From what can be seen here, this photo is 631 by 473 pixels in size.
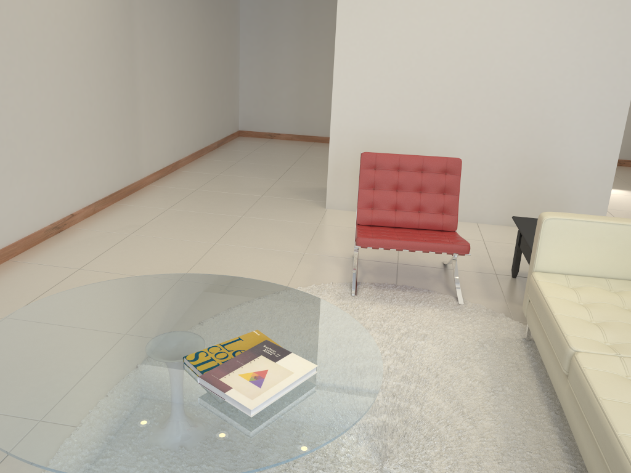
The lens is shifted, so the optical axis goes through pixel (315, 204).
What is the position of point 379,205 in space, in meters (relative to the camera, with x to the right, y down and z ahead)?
(0.44, 0.01, 3.77)

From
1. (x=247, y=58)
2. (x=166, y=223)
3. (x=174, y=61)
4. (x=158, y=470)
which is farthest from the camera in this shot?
(x=247, y=58)

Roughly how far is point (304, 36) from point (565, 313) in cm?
659

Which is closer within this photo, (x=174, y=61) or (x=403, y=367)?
(x=403, y=367)

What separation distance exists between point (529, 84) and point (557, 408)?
298 centimetres

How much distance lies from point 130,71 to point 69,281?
8.01 feet

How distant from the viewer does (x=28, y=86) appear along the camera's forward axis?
3783mm

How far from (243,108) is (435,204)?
18.0 feet

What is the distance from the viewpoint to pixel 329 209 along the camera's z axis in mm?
5213

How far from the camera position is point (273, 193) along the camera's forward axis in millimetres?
5658

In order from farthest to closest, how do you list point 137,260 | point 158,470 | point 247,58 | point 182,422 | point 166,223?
1. point 247,58
2. point 166,223
3. point 137,260
4. point 182,422
5. point 158,470

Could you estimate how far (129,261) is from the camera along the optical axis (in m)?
3.81

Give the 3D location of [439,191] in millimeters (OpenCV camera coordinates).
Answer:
(848, -90, 3746)

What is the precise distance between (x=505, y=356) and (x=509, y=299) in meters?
0.75

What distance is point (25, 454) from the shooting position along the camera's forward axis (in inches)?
59.7

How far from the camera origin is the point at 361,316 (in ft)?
10.5

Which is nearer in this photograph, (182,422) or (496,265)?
(182,422)

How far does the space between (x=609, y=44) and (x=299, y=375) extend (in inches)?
158

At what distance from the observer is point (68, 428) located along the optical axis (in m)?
1.62

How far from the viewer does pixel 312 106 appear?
8428 millimetres

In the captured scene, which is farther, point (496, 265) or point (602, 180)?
point (602, 180)

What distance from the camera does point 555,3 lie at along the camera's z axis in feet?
14.5

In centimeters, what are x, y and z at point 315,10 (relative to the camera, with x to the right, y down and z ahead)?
(0, -286, 802)
